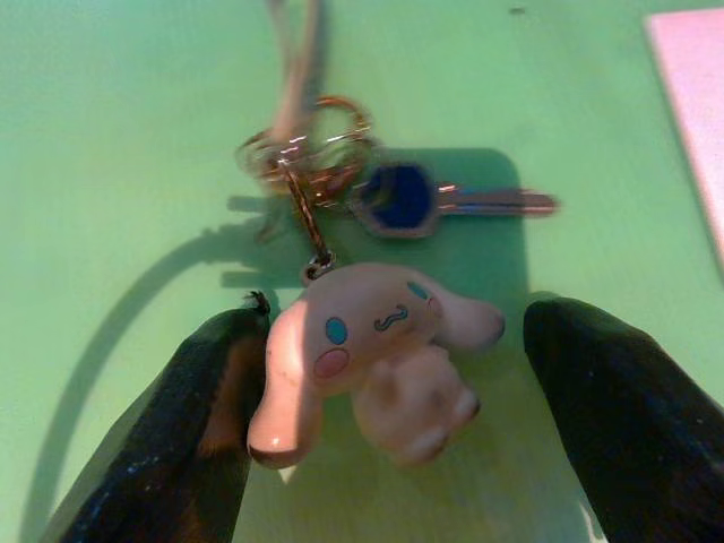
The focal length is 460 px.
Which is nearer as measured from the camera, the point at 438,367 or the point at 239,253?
the point at 438,367

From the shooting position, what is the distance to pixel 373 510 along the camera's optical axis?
0.301ft

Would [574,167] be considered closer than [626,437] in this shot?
No

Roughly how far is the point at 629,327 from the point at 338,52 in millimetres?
96

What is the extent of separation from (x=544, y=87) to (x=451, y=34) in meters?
0.029

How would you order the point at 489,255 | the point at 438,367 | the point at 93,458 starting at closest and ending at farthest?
the point at 93,458
the point at 438,367
the point at 489,255

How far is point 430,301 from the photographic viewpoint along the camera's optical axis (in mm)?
91

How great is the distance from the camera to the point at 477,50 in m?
0.123

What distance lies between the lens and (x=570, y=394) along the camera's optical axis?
3.27 inches

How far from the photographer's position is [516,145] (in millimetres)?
115

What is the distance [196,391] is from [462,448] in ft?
0.179

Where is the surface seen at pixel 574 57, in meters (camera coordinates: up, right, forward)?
(0.057, 0.055, 0.121)

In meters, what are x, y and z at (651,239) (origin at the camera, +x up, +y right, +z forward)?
(0.008, 0.066, 0.107)

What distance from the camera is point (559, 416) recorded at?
8.7cm

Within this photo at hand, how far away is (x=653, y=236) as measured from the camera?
107 mm

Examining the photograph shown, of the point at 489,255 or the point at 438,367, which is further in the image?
the point at 489,255

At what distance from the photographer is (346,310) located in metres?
0.083

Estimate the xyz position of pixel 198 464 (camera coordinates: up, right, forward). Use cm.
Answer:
(-2.7, -2.3, 6.4)

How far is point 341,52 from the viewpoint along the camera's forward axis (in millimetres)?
122

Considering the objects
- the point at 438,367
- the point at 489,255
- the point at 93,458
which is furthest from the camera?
the point at 489,255

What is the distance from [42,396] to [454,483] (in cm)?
9.2

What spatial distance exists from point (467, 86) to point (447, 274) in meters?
0.051

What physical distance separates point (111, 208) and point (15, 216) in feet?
0.082
